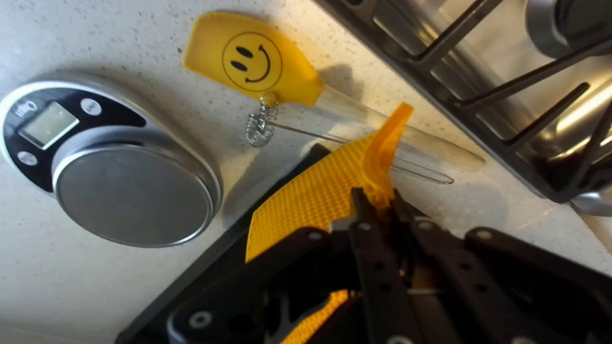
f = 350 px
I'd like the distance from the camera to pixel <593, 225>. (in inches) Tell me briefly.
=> The distance from the camera to pixel <593, 225> is 18.1 in.
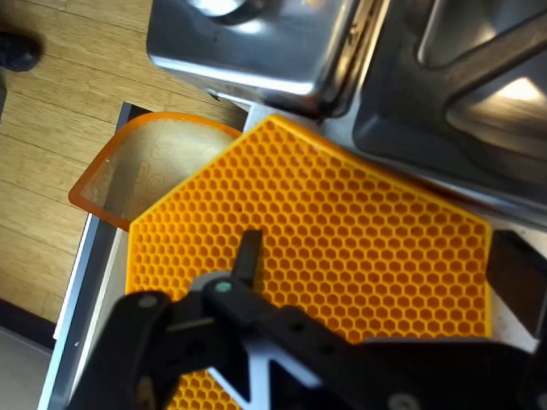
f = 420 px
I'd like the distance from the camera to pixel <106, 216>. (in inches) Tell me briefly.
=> The distance from the camera to pixel <106, 216> is 31.7 in.
